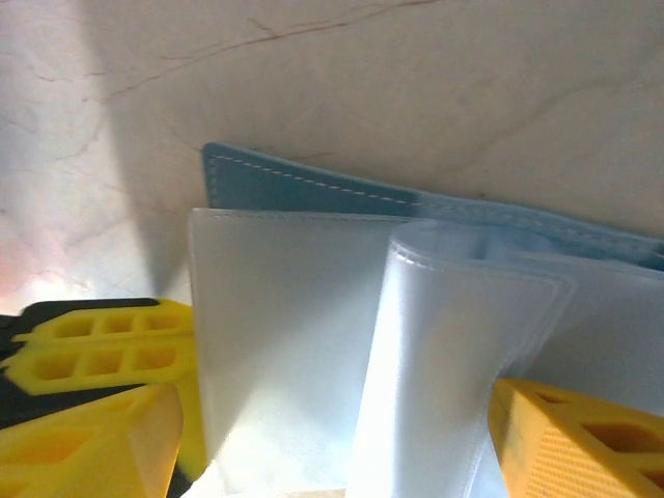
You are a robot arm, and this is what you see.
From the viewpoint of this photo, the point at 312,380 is 11 centimetres away.
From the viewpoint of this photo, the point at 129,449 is 7 centimetres away.
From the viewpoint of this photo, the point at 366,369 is 10 centimetres away.
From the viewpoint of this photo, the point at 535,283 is 8 centimetres away.
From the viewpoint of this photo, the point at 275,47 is 9 centimetres away.
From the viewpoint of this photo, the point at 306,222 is 9 centimetres away.
